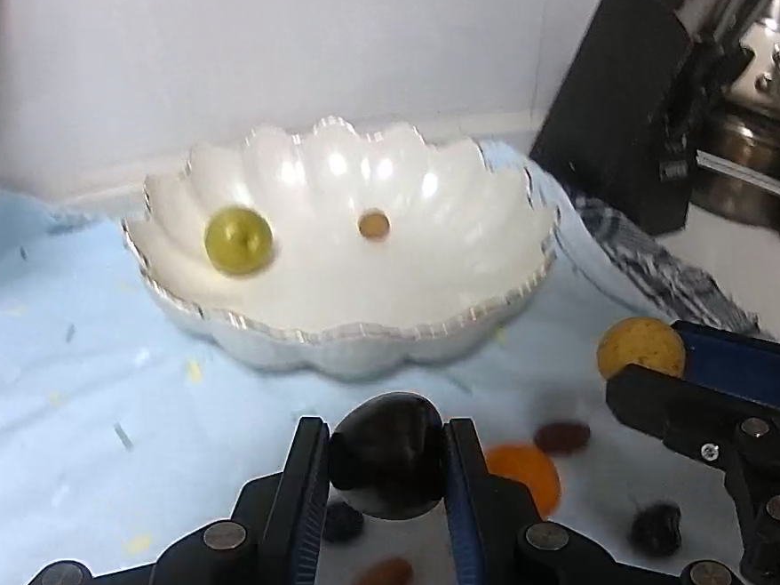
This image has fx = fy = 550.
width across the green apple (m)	0.047
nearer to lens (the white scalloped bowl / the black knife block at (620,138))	white scalloped bowl
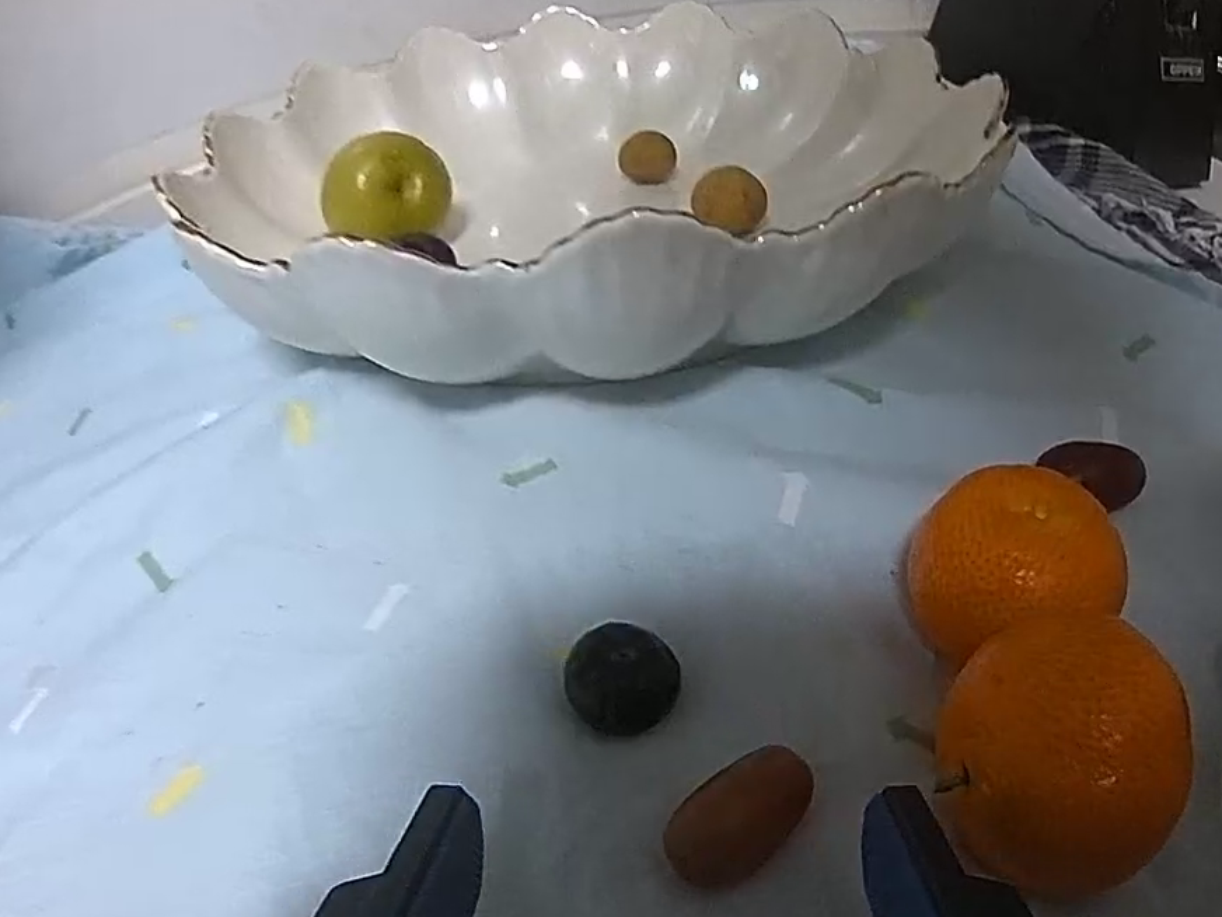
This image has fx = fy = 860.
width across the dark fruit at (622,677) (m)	0.022
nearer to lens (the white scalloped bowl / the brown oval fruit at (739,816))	brown oval fruit
